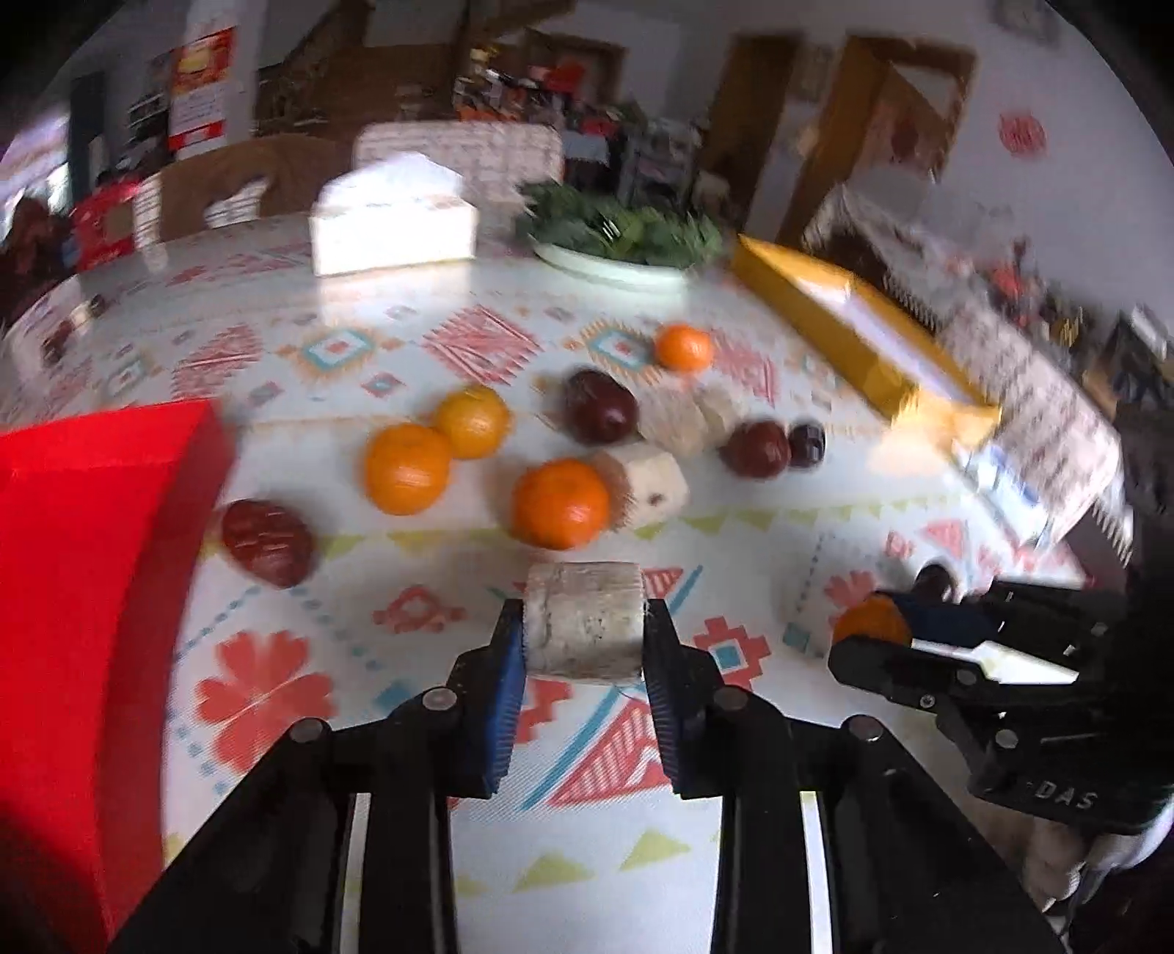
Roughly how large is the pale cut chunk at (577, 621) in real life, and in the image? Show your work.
Real size ≈ 3.1 cm
Edge pixels: (523, 621), (643, 622)
Size in the image = √((643 − 523)² + (622 − 621)²) = 120 px
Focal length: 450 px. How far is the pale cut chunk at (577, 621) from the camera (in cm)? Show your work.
Depth = focal length × real size / size in the image = 450 × 3.1 / 120 = 11.6 cm
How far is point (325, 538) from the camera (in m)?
0.15
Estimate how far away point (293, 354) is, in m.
0.23
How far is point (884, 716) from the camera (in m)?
0.14
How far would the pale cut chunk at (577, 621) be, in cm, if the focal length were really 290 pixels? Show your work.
Depth = focal length × real size / size in the image = 290 × 3.1 / 120 = 7.5 cm
